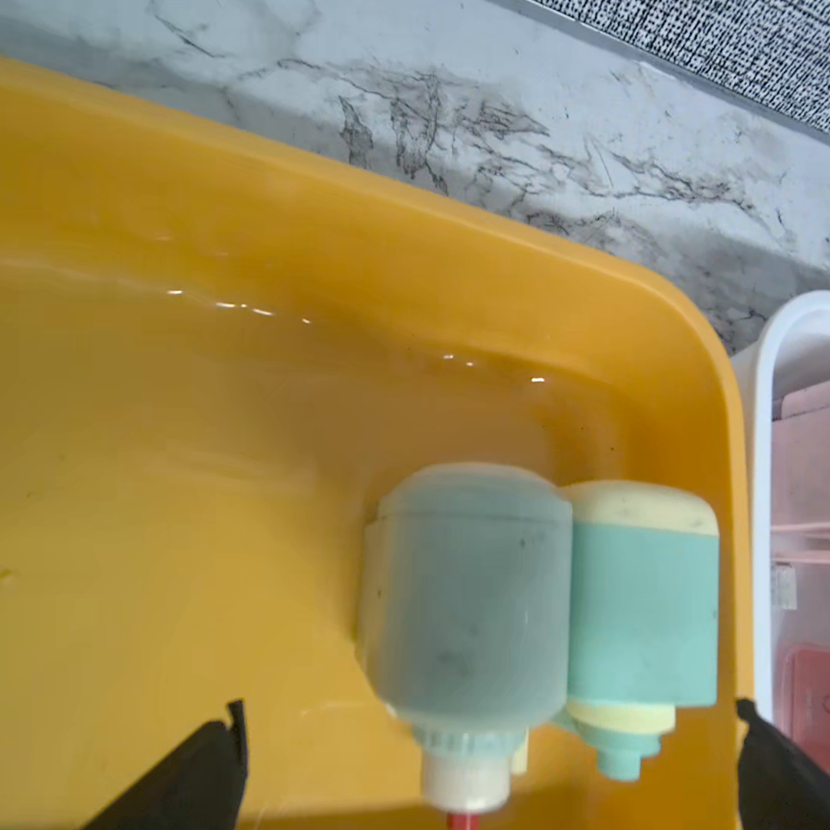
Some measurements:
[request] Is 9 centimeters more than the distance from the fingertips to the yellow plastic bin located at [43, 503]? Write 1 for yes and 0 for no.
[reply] 0
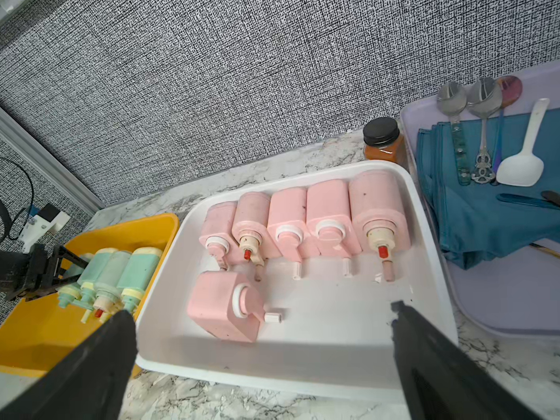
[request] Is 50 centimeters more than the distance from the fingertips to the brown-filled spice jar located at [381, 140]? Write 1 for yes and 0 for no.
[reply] 1
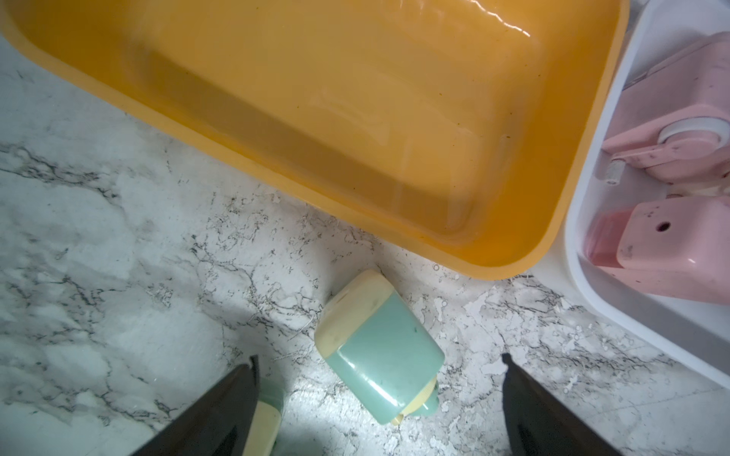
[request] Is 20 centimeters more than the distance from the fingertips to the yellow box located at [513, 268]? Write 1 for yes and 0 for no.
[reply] 1
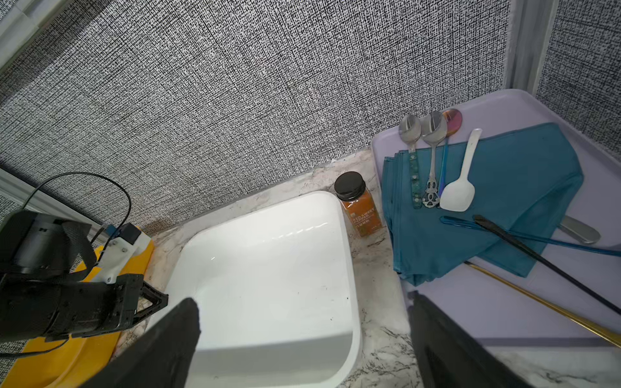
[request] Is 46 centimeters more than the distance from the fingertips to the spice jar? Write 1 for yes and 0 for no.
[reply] 1
